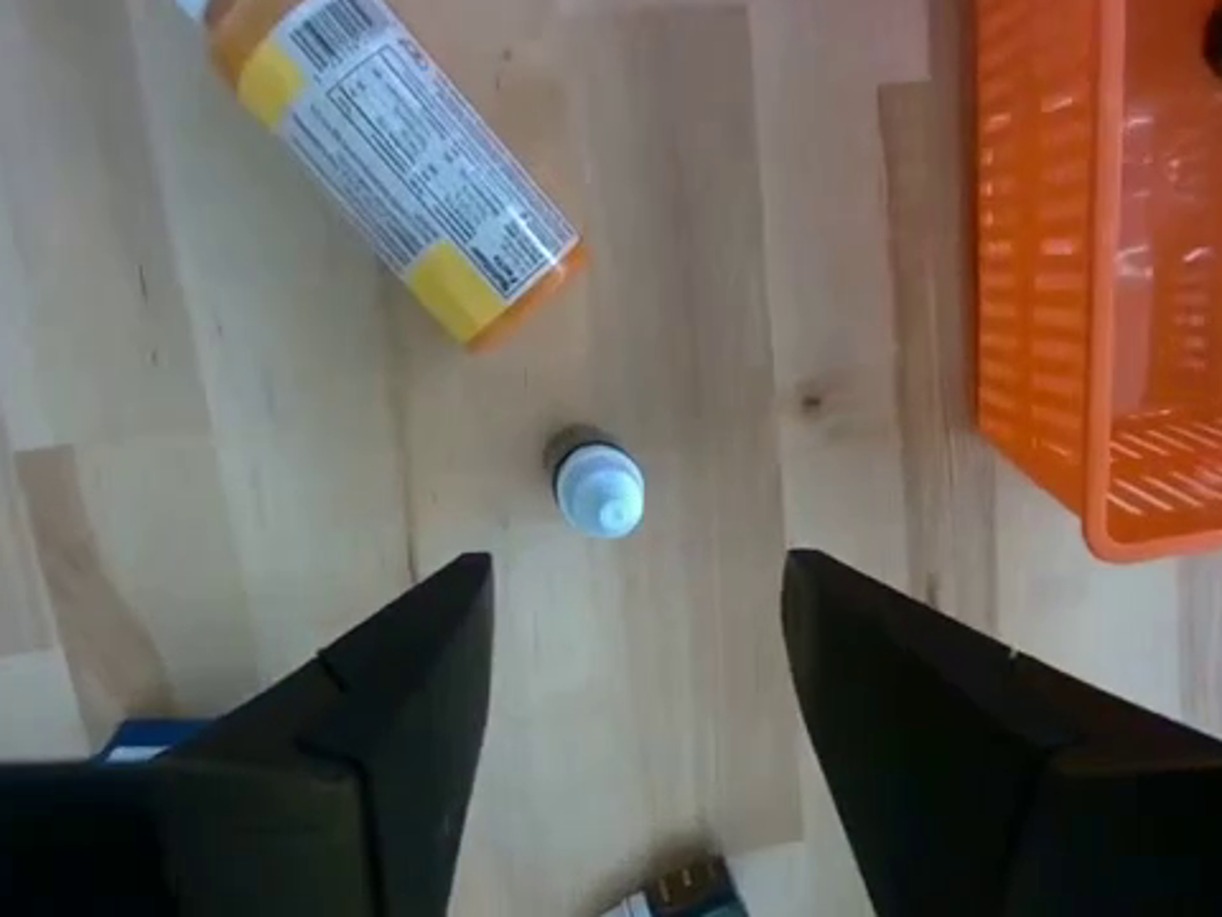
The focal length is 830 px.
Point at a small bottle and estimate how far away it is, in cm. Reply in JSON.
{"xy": [324, 64], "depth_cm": 14.7}
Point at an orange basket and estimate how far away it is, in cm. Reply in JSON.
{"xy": [1190, 192], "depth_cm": 20.7}
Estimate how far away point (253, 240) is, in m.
0.184
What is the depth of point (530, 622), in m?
0.209
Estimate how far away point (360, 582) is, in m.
0.202
